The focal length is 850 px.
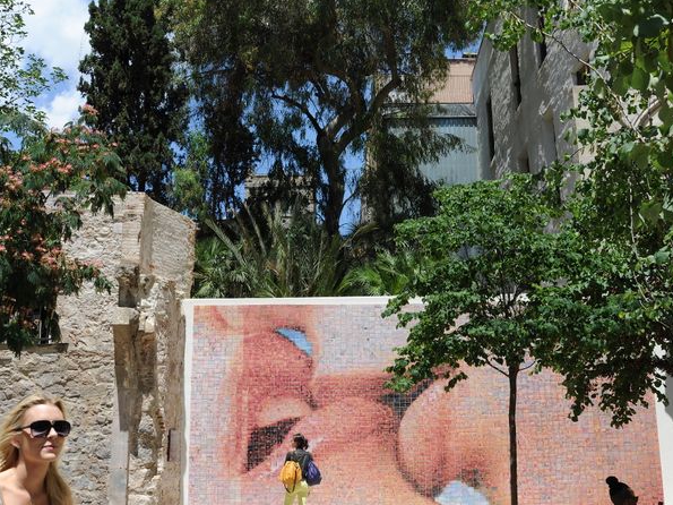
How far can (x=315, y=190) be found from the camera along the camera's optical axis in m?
25.2

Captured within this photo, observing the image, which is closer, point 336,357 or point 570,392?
point 570,392

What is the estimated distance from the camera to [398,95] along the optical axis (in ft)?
83.9

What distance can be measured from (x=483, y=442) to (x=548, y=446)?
1106 millimetres

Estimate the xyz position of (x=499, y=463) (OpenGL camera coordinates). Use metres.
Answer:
(2.84, -3.68, -14.93)

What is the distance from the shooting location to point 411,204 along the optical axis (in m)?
25.0

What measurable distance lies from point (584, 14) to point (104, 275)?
901 cm

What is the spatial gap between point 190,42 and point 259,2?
2.91 m

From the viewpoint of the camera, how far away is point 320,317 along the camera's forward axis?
15350mm

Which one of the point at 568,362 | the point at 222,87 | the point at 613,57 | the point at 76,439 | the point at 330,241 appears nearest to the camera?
the point at 613,57

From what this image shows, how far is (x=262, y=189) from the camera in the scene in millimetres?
25710

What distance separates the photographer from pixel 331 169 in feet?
81.2

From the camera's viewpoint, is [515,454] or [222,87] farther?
[222,87]

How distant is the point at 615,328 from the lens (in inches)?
325

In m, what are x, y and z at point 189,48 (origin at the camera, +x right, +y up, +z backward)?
(-4.38, 6.09, -25.38)

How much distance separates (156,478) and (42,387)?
236 cm

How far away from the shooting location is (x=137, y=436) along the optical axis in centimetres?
1350

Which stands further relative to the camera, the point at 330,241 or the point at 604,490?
the point at 330,241

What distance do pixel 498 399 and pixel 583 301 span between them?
649 cm

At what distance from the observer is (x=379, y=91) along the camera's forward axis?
81.4 feet

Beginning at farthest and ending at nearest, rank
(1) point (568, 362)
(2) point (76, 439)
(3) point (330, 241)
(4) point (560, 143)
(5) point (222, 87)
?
(5) point (222, 87)
(3) point (330, 241)
(4) point (560, 143)
(2) point (76, 439)
(1) point (568, 362)

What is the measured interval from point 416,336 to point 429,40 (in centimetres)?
1535

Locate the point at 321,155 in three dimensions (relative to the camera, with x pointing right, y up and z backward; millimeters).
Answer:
(-434, 2867, -25213)
